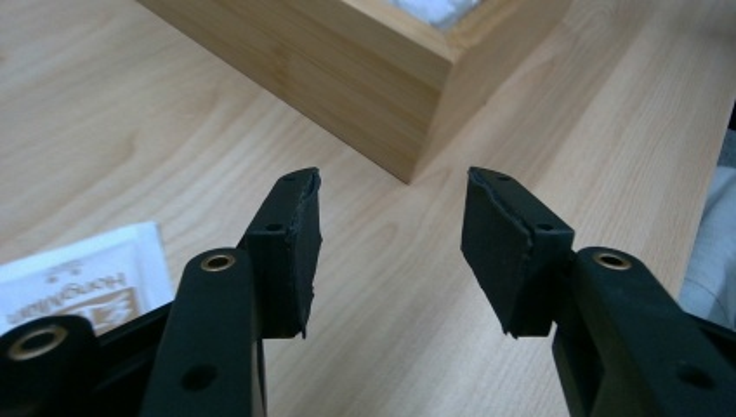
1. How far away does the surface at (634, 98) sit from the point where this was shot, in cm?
26.3
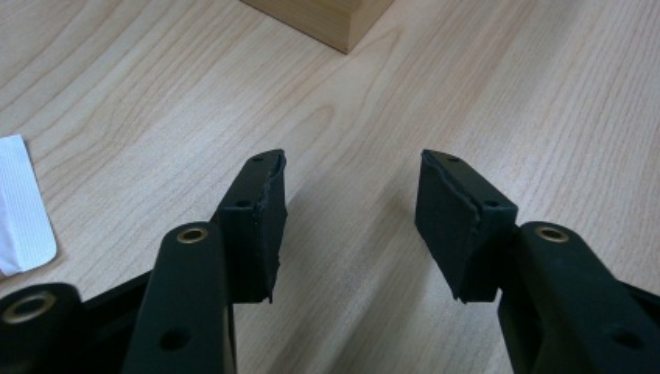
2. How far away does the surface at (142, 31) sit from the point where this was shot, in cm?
13.6
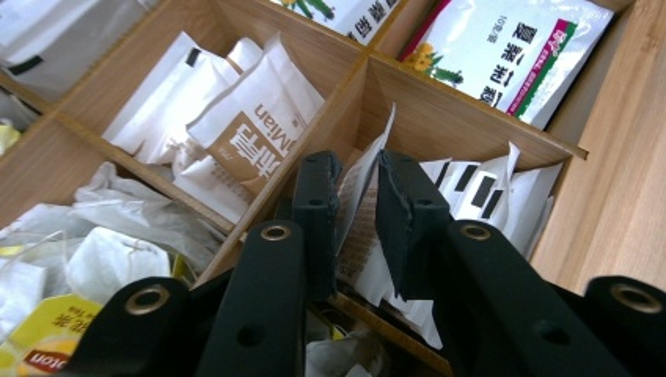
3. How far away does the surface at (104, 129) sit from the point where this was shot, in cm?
11.4
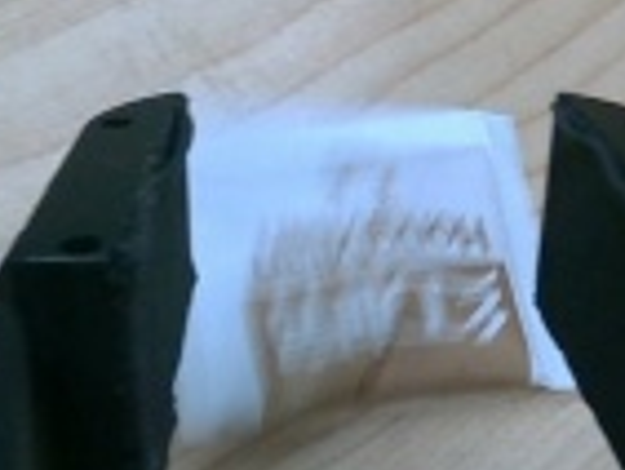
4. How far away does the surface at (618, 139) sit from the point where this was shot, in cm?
8.5
